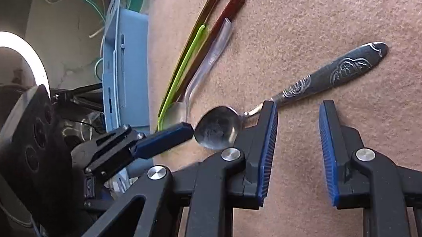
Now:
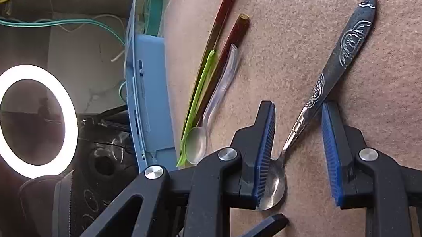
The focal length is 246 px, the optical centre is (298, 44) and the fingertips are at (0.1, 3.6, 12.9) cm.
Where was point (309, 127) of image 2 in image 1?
[298, 100]
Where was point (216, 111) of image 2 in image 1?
[201, 85]
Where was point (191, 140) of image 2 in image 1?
[169, 116]
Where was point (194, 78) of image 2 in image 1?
[179, 53]
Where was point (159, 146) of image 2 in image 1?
[134, 124]
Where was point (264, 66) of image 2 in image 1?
[256, 39]
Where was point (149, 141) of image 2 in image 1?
[124, 118]
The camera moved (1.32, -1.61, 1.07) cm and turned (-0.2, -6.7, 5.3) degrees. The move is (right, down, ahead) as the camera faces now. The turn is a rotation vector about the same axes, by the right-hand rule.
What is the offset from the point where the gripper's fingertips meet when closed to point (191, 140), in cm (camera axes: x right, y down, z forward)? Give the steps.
Match in image 1: (169, 116)
Lens distortion: large, but it mostly cancels out here
Without the rotation = (169, 116) rotated by (0.2, 6.7, -5.3) degrees = (210, 121)
Parallax in x = 210 - 191 = 19 px
Pixels from centre = 210 - 298 = -88 px
Depth = (focal length * move right - pixels from centre * move ahead) / parallax = (246 * 1.32 - (-88) * 1.07) / 19 = (324.72 - (-94.16)) / 19 = 418.88 / 19 = 22.0 cm
Right of the camera ~ -10.9 cm
Down from the camera ~ 9.8 cm
Offset = (right, down, depth) - fingertips = (-10.9, 9.8, 22.0) - (0.1, 3.6, 12.9) = (-11.0, 6.2, 9.1) cm
Would closing now pinch that exact spot? no
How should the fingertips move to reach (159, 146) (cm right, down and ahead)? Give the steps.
Match in image 1: (134, 124)
Lens distortion: too large to triangulate
Depth by eye ~ 28.1 cm
Right of the camera ~ -19.2 cm
Down from the camera ~ 14.2 cm
Offset = (right, down, depth) - fingertips = (-19.2, 14.2, 28.1) - (0.1, 3.6, 12.9) = (-19.3, 10.6, 15.2) cm
Would closing now pinch that exact spot? no
